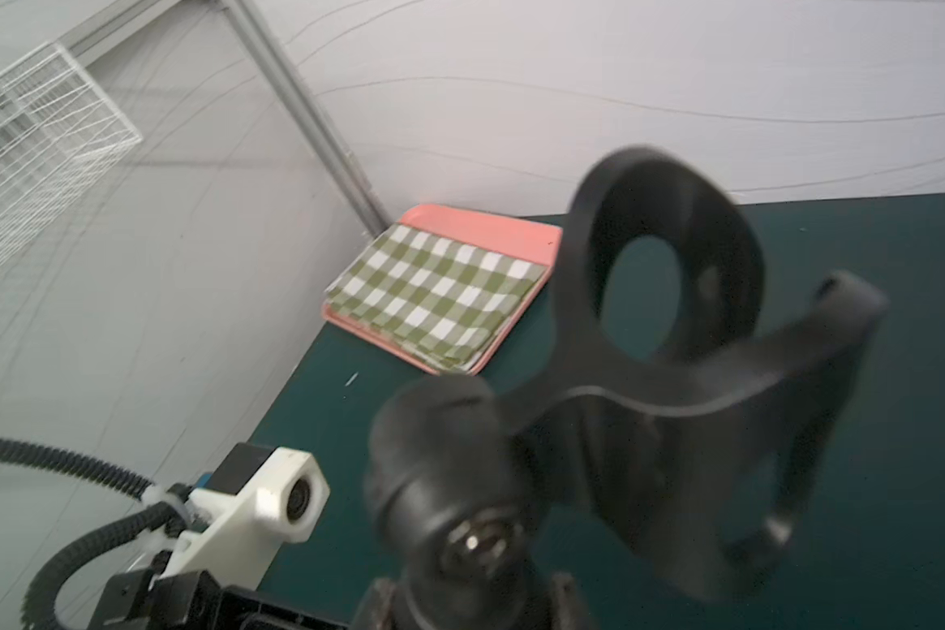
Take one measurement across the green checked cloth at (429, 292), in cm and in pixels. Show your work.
Physical span ≈ 15.4 cm
Opposite edges: (399, 347), (458, 242)
Span in the image = √((458 - 399)² + (347 - 242)²) = 120 px
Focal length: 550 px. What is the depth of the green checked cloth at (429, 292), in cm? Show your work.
Depth = focal length × physical span / span in the image = 550 × 15.4 / 120 = 70.6 cm
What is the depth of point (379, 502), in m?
0.075
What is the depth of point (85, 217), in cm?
56.7
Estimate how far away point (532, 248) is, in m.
0.640
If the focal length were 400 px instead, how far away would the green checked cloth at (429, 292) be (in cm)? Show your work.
Depth = focal length × physical span / span in the image = 400 × 15.4 / 120 = 51.3 cm
